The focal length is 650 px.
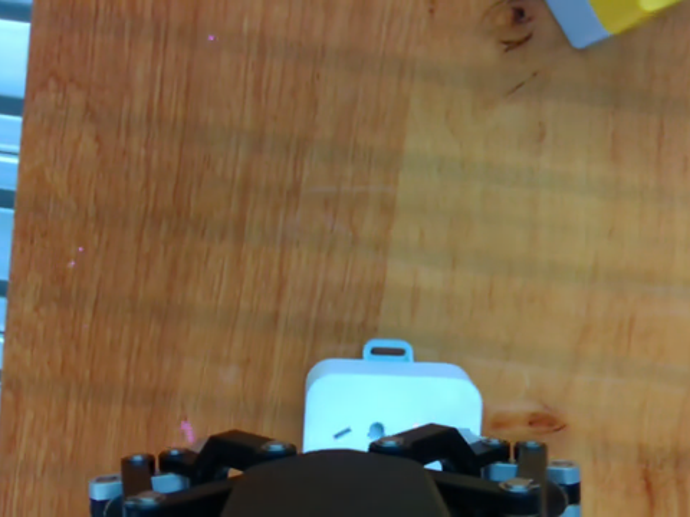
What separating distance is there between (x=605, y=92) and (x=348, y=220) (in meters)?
0.126

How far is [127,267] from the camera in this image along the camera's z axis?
286 mm

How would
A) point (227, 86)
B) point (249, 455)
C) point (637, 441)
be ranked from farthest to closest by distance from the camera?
point (637, 441) → point (227, 86) → point (249, 455)

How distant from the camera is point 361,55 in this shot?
282mm

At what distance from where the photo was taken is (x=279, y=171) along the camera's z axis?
28.5 cm

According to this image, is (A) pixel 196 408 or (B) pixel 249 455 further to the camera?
(A) pixel 196 408

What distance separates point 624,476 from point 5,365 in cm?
28.8

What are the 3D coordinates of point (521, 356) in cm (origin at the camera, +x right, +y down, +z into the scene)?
(8.1, 4.5, 29.8)

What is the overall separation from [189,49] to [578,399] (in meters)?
0.234

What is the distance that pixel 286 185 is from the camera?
0.286 metres

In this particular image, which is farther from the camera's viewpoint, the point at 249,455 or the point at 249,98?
the point at 249,98

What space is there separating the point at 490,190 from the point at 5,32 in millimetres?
219

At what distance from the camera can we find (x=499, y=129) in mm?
288

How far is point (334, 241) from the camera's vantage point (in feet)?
0.949

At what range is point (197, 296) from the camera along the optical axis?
288mm

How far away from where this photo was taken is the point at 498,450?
6.43 inches

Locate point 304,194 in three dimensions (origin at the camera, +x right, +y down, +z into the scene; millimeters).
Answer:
(-18, -28, 287)

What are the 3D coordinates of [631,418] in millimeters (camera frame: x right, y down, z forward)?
(133, 74, 303)

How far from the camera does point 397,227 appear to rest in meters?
0.290

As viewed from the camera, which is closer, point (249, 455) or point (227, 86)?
point (249, 455)

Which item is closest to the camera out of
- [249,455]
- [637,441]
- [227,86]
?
[249,455]

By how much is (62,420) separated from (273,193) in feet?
0.458

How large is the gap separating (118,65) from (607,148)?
8.50 inches
